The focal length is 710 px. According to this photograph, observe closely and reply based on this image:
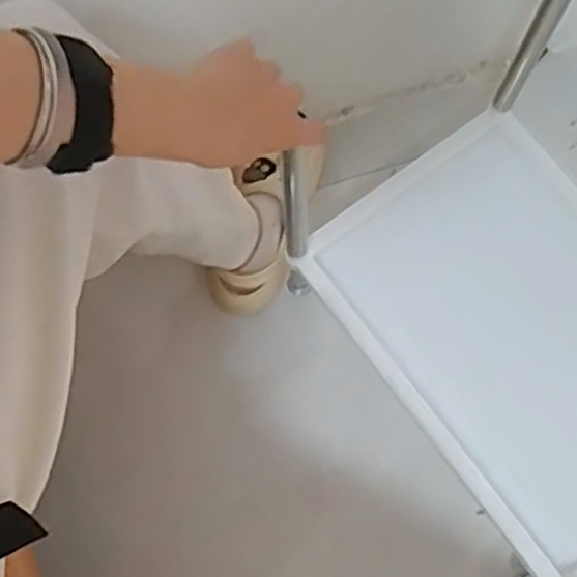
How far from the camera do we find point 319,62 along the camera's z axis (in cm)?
88.2

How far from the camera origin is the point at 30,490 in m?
0.45

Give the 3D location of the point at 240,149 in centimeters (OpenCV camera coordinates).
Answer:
(-2.9, -8.5, 44.7)

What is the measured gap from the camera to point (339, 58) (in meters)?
0.89

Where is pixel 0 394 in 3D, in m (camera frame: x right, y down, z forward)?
(-0.168, 0.062, 0.417)

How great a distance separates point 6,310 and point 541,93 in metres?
0.78

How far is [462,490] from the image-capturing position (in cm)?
85.8

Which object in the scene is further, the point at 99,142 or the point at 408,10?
the point at 408,10

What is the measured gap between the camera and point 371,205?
758 mm

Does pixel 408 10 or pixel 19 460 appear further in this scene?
pixel 408 10

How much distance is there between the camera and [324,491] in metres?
0.89

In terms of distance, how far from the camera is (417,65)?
3.083ft

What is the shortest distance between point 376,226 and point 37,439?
43.1 cm

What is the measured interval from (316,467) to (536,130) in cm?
52.8

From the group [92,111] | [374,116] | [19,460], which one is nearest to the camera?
[92,111]

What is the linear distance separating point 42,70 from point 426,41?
0.70m

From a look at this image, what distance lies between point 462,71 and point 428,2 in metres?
0.12

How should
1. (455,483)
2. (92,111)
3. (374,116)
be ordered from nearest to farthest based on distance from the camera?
1. (92,111)
2. (455,483)
3. (374,116)

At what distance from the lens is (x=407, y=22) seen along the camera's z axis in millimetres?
883

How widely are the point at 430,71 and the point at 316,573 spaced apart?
65.9 centimetres

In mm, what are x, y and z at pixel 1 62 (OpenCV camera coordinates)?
(-115, -91, 295)

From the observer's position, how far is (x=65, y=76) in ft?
1.05

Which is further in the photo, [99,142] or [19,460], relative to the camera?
[19,460]
